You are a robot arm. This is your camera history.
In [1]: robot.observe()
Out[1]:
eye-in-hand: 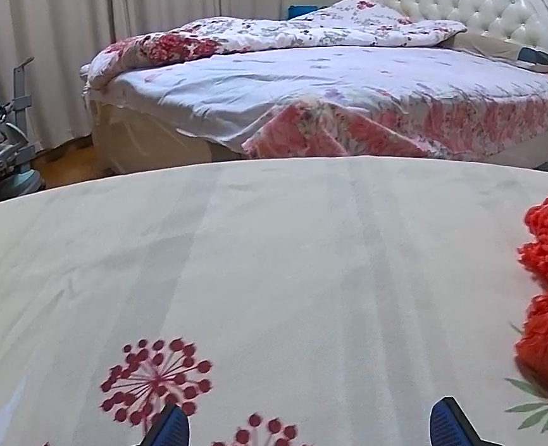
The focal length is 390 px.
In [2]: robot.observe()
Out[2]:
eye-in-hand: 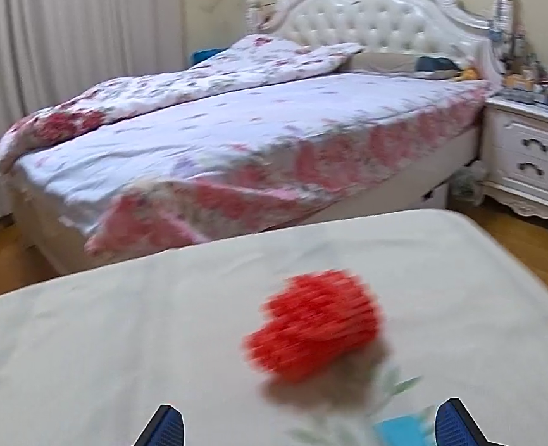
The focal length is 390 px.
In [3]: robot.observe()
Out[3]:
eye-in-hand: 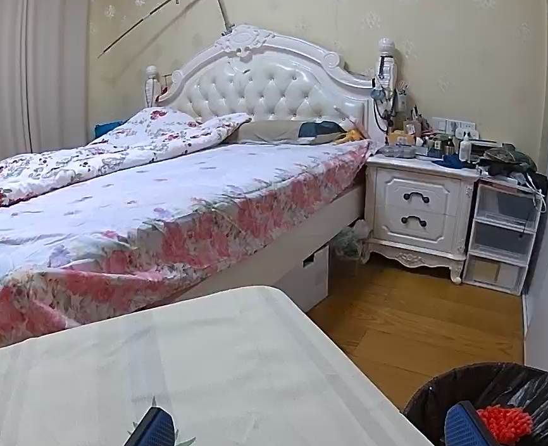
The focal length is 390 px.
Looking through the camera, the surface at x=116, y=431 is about 24.0 centimeters away.
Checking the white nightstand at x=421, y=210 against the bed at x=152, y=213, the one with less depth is the bed.
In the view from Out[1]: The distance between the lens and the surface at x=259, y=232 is 27.2 centimeters.
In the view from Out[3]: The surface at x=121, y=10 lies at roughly 292.8 centimeters from the camera.
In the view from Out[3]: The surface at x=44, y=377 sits 29.9 centimeters from the camera.
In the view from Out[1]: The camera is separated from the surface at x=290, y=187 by 32.8 centimeters.
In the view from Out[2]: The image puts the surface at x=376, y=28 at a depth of 212.6 centimeters.
